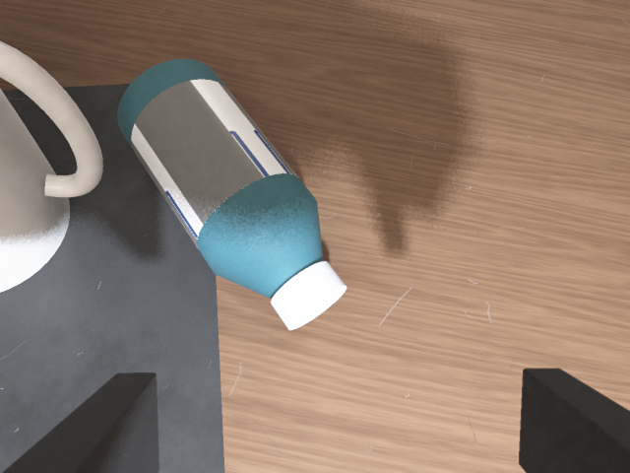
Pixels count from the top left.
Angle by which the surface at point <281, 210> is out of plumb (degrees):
58
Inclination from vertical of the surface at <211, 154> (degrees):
81
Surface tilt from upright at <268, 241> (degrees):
57
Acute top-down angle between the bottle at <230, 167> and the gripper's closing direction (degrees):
55
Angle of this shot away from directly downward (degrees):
25
